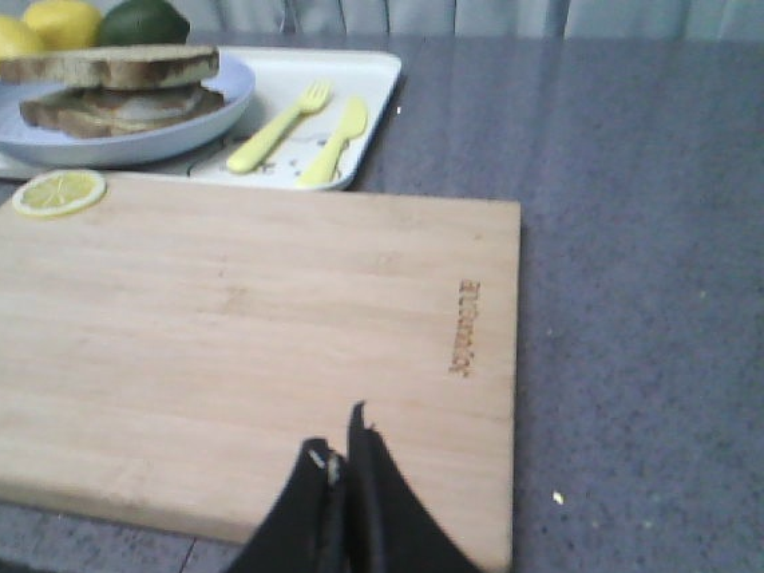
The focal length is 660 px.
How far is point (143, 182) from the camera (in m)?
0.45
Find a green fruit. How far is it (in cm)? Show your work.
Pixel: (135, 20)
Edge pixels: (102, 22), (187, 22)
Apparent size = 187 - 102 = 85 px
Actual size: about 7.9 cm
Distance = focal length * actual size / apparent size = 660 * 7.9 / 85 = 61.3 cm
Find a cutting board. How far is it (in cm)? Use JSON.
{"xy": [131, 360], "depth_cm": 30.8}
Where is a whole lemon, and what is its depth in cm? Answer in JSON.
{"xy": [2, 36], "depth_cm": 59.5}
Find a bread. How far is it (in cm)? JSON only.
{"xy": [138, 66], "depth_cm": 45.8}
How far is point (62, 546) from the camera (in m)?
0.25
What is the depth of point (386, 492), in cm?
9.1
